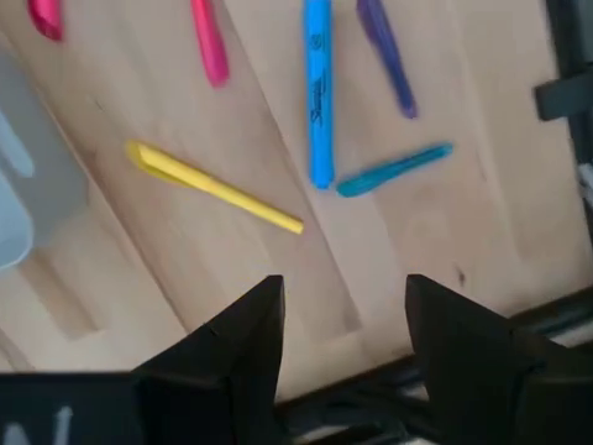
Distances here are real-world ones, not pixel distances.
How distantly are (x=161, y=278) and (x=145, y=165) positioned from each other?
9.1 centimetres

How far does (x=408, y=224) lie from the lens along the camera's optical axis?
1.011 ft

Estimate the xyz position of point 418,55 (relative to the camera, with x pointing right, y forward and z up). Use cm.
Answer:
(8.3, 27.0, 11.5)

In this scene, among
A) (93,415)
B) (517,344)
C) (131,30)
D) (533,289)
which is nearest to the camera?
(93,415)

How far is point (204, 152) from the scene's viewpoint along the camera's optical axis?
28.9 cm

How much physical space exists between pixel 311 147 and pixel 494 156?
0.139 m

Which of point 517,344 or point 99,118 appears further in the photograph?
point 99,118

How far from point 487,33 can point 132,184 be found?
0.887 ft

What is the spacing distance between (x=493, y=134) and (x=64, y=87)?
30.2 cm

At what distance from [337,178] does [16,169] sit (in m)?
0.198

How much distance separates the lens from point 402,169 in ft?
0.942

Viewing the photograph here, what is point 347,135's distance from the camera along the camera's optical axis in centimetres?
28.6

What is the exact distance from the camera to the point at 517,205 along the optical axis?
305mm

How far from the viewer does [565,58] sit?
0.271 m

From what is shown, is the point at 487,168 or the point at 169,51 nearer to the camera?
the point at 169,51

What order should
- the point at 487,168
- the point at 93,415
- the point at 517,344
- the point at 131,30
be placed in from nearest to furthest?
the point at 93,415
the point at 517,344
the point at 131,30
the point at 487,168

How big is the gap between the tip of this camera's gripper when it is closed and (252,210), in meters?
0.197

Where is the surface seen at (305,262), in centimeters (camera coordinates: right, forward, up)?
(0.8, 31.7, -3.2)

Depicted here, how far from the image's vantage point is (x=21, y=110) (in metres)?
0.249

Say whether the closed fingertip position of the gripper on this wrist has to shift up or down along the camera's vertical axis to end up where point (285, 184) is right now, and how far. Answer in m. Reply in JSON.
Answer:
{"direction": "up", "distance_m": 0.048}

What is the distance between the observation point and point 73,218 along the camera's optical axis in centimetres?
30.2

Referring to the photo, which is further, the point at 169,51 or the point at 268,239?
the point at 268,239

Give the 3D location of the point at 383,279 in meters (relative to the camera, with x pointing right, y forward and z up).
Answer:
(0.071, 0.323, -0.047)

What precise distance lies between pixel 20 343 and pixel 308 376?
0.240 metres

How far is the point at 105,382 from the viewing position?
0.035 m

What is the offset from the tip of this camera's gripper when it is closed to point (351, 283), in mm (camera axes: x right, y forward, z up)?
(30, 214, -29)

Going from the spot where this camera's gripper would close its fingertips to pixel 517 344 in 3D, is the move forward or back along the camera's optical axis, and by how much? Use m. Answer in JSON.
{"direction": "back", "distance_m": 0.044}
